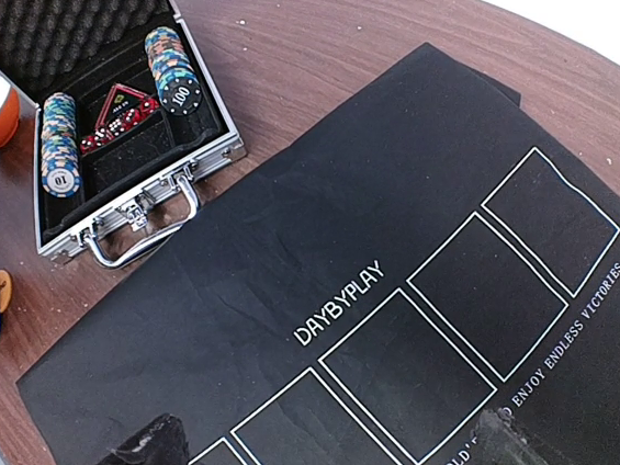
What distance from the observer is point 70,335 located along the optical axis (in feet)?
0.84

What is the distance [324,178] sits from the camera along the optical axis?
276 millimetres

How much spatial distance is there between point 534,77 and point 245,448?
15.87 inches

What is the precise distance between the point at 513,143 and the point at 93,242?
0.34 meters

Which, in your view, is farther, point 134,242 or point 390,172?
point 134,242

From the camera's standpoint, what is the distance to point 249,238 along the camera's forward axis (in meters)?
0.27

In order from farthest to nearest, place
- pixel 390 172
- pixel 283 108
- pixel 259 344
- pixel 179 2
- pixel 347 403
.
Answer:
1. pixel 179 2
2. pixel 283 108
3. pixel 390 172
4. pixel 259 344
5. pixel 347 403

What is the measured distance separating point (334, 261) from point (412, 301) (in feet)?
0.19

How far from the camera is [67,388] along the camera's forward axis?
0.24 metres

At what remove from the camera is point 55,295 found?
0.935ft

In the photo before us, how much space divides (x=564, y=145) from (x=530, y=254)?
0.394ft

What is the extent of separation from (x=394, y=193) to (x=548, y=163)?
0.13m

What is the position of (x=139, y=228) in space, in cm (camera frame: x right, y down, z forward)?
(-14.5, -0.4, 29.5)

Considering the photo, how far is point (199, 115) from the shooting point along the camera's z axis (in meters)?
0.33

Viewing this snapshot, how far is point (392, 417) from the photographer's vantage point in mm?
209

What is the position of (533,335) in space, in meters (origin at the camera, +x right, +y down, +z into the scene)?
(0.149, 0.068, 0.211)

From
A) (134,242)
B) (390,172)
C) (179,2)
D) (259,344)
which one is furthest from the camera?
(179,2)

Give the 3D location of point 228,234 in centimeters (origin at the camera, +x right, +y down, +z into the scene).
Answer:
(-6.0, 0.1, 27.0)

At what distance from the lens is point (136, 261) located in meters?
0.28

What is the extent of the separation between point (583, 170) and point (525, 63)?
0.456ft

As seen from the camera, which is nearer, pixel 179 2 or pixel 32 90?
pixel 32 90

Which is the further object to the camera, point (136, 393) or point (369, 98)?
point (369, 98)

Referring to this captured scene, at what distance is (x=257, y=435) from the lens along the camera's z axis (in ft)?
0.71
